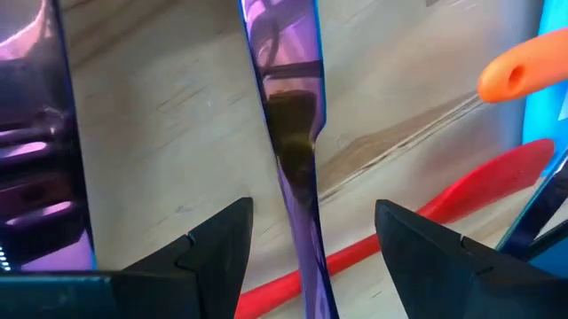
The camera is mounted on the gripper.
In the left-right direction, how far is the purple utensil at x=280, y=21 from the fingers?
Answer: 1.1 cm left
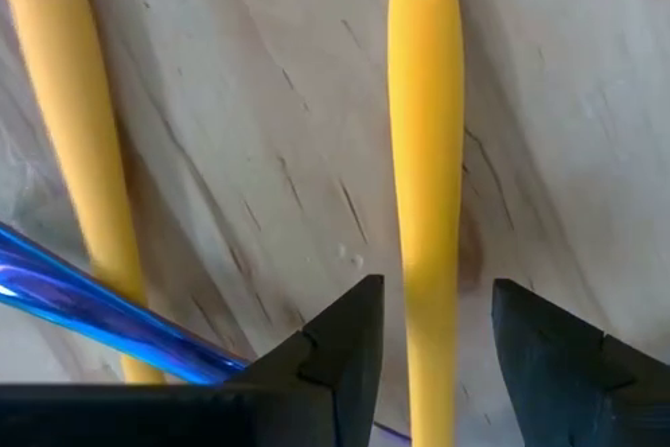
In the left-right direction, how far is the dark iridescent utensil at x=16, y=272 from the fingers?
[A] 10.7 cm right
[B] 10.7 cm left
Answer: B
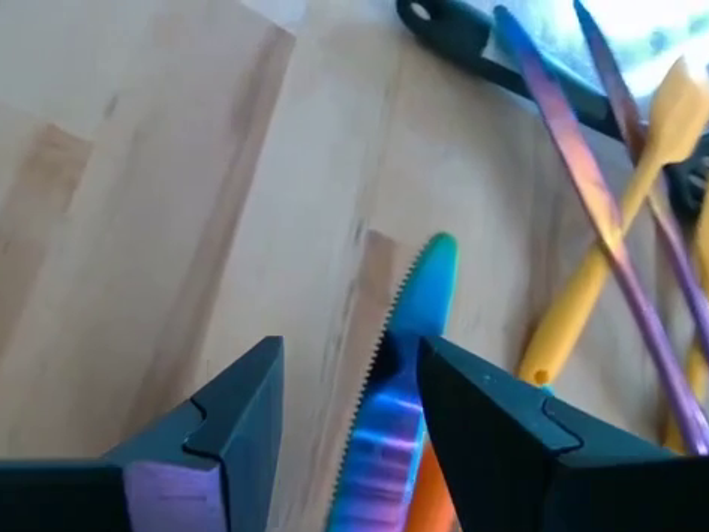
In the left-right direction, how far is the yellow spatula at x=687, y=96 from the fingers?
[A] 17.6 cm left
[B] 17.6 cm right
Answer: B
